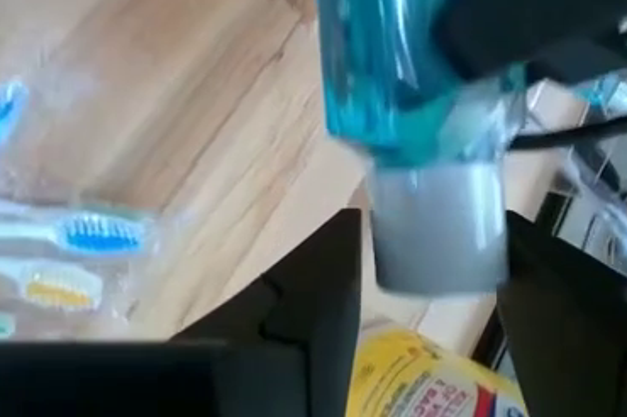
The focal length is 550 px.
(1) Work out how far the white cap is from the camera's viewpoint.
1. 0.089 metres 2. 0.170 metres
Solution: 1. 0.089 metres
(2) How wide should I open the fingers to get around the white cap?
1. 0.022 metres 2. 0.035 metres
Solution: 1. 0.022 metres
